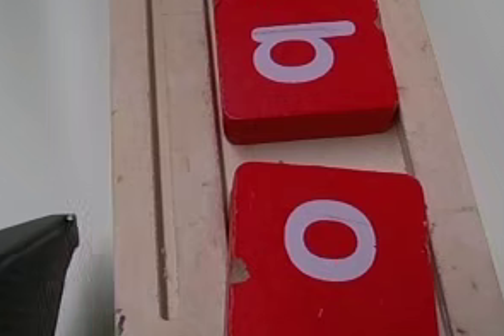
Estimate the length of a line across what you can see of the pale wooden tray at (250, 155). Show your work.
Physical size ≈ 5.6 cm
Endpoints: (114, 163), (458, 145)
Apparent size = √((458 − 114)² + (163 − 145)²) = 344 px
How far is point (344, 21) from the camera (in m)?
0.117
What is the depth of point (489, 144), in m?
0.122
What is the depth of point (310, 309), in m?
0.090
